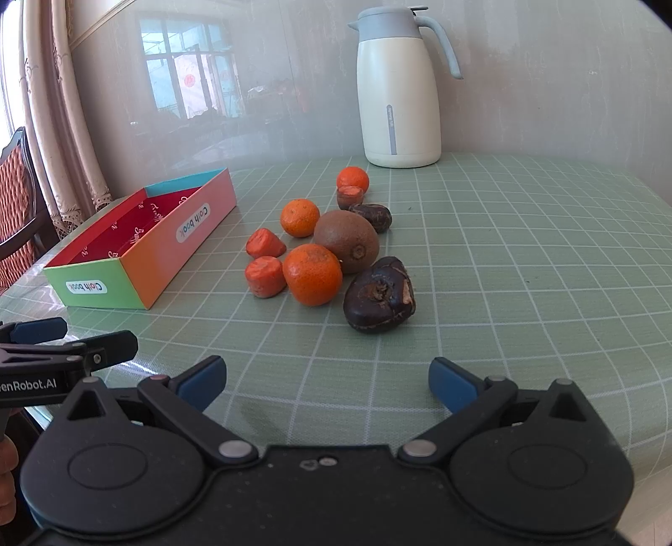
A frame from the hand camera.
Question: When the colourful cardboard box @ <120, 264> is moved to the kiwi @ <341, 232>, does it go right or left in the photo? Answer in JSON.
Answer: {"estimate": "right"}

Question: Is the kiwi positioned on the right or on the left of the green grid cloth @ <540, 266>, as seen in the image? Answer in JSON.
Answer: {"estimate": "left"}

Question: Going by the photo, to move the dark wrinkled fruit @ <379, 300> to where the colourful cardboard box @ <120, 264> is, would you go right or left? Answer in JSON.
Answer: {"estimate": "left"}

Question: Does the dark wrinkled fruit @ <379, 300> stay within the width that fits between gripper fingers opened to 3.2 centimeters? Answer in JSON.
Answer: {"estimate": false}

